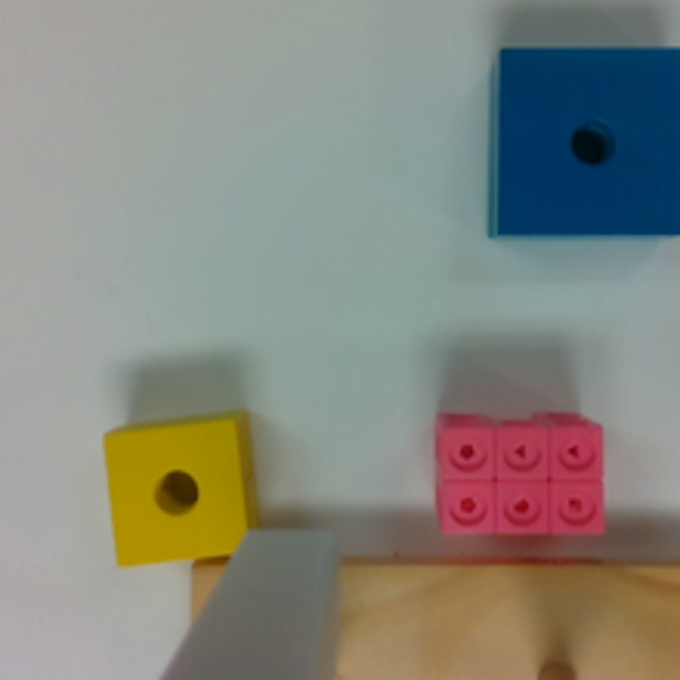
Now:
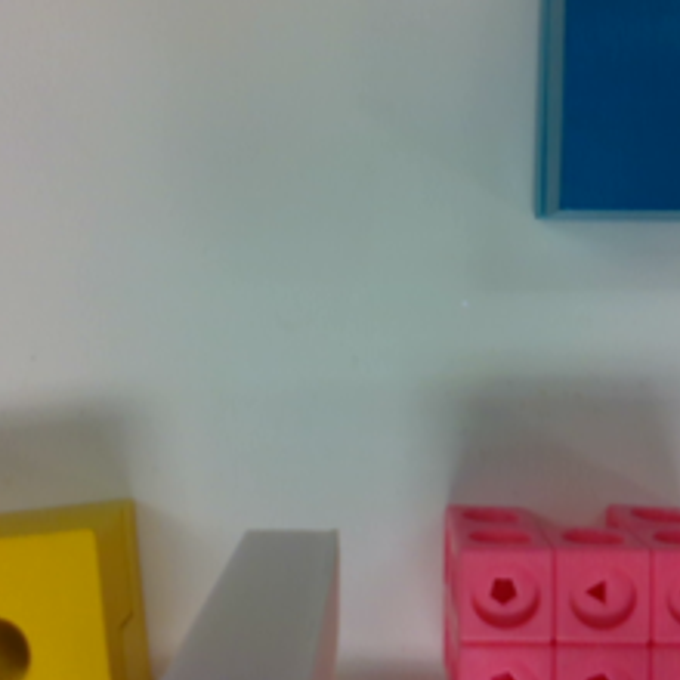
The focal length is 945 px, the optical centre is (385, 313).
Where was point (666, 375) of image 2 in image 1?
[568, 333]
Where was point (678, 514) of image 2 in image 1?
[574, 415]
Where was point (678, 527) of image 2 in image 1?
[570, 419]
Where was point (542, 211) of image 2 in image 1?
[491, 235]
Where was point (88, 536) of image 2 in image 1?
[230, 422]
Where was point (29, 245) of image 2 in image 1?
[184, 258]
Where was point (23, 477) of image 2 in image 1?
[181, 397]
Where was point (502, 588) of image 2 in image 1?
[466, 450]
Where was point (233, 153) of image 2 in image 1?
[306, 201]
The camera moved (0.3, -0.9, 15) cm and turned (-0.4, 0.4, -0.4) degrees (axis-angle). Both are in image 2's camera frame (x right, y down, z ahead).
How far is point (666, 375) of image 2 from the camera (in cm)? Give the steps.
In image 1: (568, 333)
Lens distortion: small
With the camera's turn undone = (568, 333) rotated by (0.4, -0.4, 0.4) degrees = (561, 328)
Shift in x = 561 − 666 = -105 px
Pixels from centre = 561 − 385 = 176 px
Depth = (focal length × move right − pixels from centre × move ahead) / shift = (945 × 0.3 − 176 × 15) / (-105) = (283.5 − 2640) / (-105) = -2356.5 / (-105) = 22.4 cm
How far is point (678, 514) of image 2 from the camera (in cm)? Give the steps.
In image 1: (574, 415)
Lens distortion: small
With the camera's turn undone = (574, 415) rotated by (0.4, -0.4, 0.4) degrees = (566, 409)
Shift in x = 566 − 678 = -112 px
Pixels from centre = 566 − 385 = 181 px
Depth = (focal length × move right − pixels from centre × move ahead) / shift = (945 × 0.3 − 181 × 15) / (-112) = (283.5 − 2715) / (-112) = -2431.5 / (-112) = 21.7 cm
